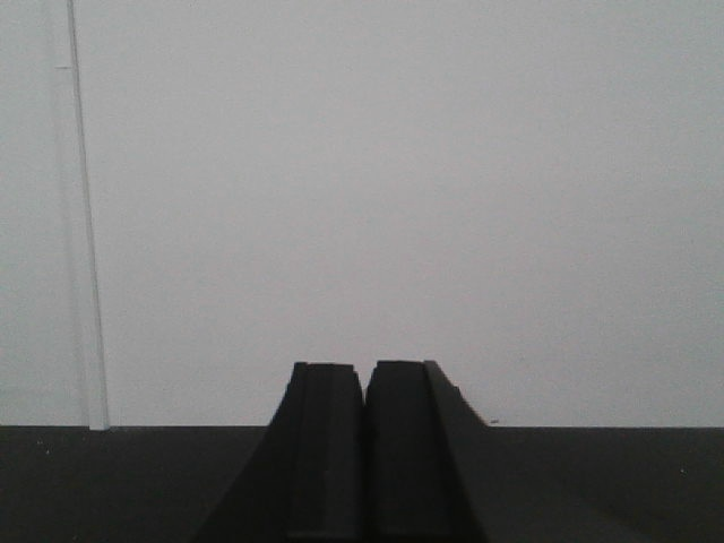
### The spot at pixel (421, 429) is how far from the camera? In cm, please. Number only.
9.1

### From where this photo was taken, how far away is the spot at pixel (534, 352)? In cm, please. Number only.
87.2

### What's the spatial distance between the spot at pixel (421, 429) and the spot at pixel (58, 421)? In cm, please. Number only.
99.5

